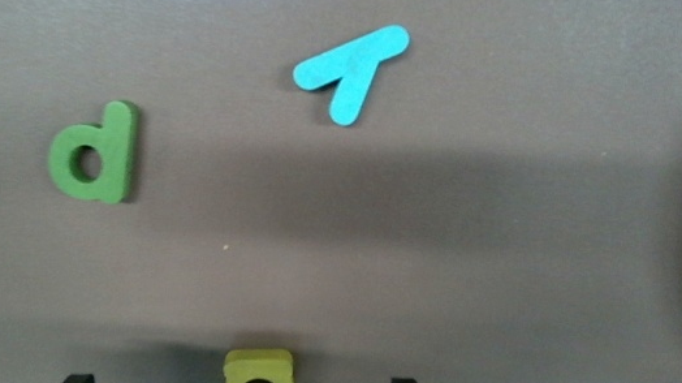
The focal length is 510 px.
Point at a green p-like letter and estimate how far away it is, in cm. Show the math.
Position in the image: (111, 140)
Edge pixels: (53, 143), (133, 153)
Size in pixels = √((133 - 53)² + (153 - 143)²) = 81 px
Physical size ≈ 2.5 cm
Depth = focal length · physical size / size in pixels = 510 · 2.5 / 81 = 15.7 cm
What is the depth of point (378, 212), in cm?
16.8
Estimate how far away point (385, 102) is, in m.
0.159
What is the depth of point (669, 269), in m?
0.172
